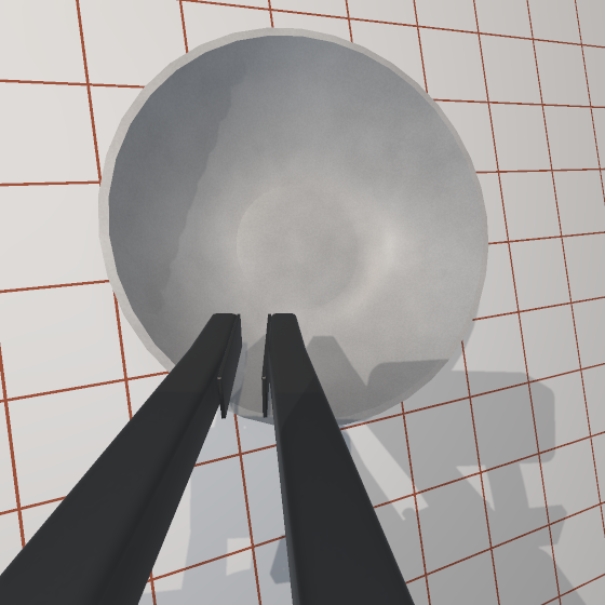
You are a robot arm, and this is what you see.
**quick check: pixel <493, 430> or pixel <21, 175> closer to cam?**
pixel <21, 175>

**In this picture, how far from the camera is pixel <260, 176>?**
15.0 cm

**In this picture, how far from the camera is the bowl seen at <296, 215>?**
15.4 cm

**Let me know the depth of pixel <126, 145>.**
10.2 cm

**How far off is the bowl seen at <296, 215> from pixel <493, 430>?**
17.3 cm

